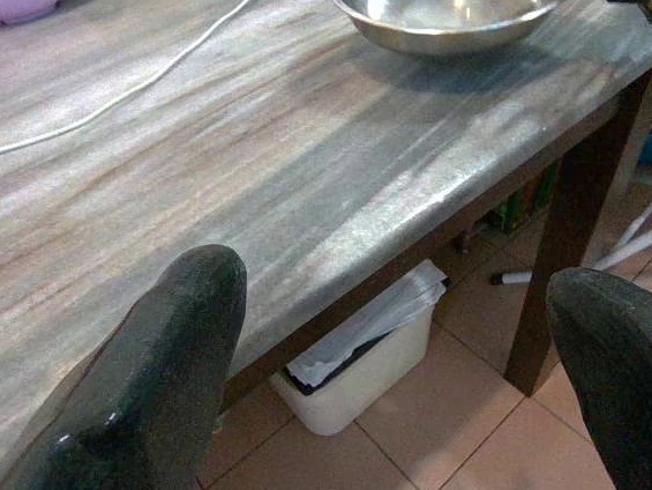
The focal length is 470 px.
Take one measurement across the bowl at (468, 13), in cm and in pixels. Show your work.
Physical size ≈ 11.9 cm
Endpoints: (344, 13), (549, 13)
Apparent size = 549 − 344 = 205 px
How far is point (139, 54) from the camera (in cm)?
37.5
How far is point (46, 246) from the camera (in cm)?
21.9
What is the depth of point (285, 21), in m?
0.390
